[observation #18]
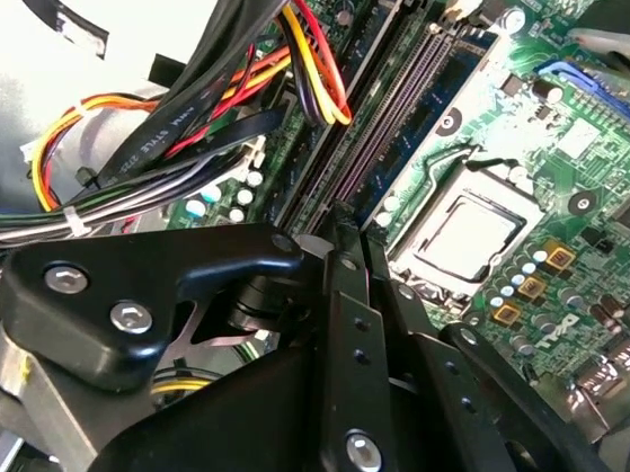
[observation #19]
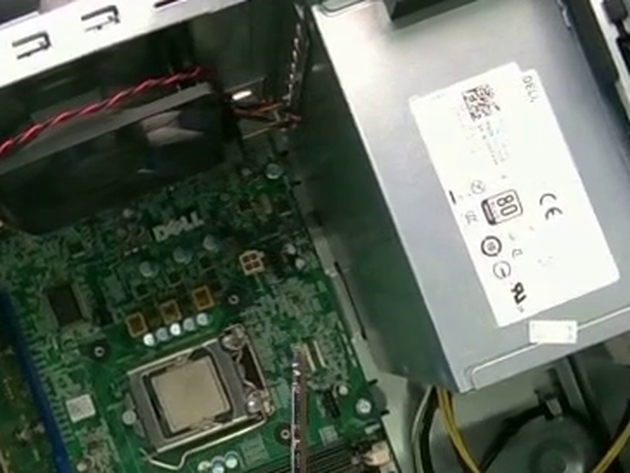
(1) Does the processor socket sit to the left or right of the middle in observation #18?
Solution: Right
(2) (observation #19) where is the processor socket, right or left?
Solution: Left
